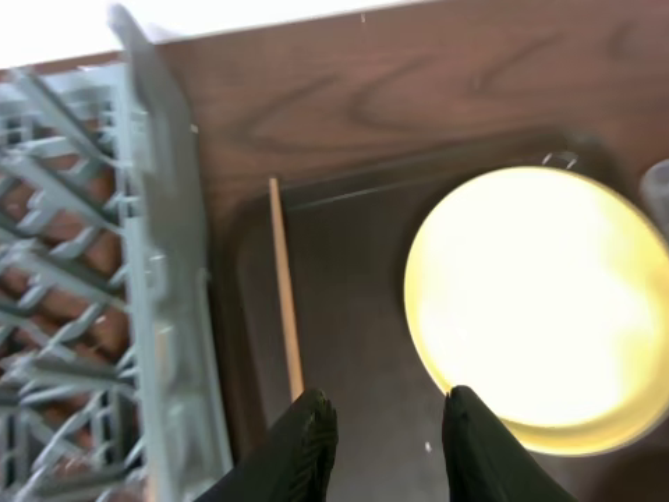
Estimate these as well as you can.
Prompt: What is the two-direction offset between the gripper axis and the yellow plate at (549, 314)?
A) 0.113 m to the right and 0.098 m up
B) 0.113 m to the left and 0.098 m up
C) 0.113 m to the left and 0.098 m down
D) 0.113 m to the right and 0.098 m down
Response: D

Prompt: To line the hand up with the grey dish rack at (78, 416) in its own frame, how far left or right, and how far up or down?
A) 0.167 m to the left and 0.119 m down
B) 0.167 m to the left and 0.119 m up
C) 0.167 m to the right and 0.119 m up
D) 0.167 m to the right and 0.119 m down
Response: A

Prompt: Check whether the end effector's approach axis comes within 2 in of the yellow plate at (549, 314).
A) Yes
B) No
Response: B

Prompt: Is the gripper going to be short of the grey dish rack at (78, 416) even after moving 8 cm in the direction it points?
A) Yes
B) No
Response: A

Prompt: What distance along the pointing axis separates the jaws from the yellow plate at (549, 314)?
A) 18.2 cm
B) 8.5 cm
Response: A

